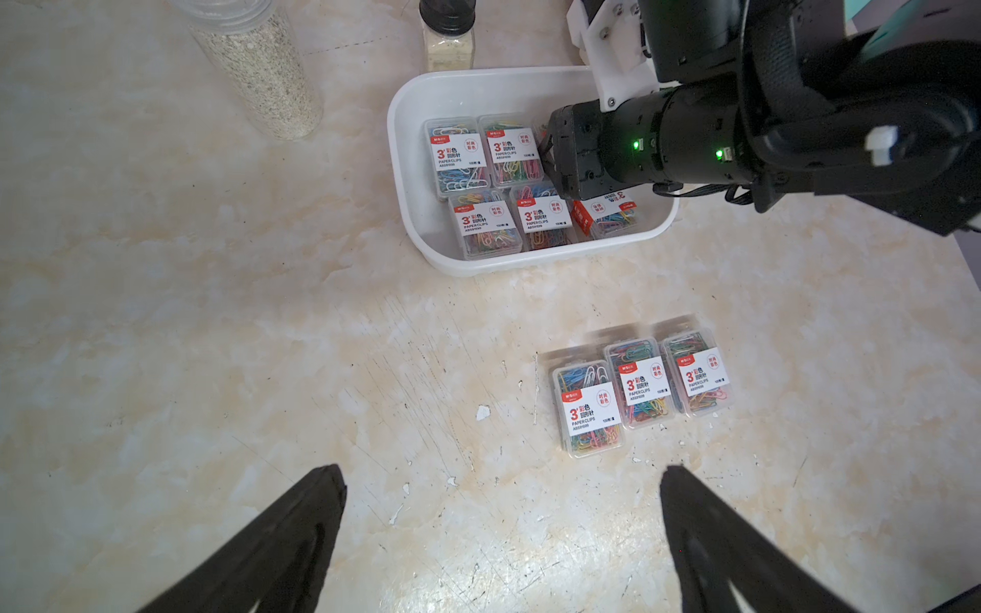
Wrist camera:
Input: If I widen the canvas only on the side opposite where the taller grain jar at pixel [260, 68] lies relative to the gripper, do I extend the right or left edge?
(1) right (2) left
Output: 1
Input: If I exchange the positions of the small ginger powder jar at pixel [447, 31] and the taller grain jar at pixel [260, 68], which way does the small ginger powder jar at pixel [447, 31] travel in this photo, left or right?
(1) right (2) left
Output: 2
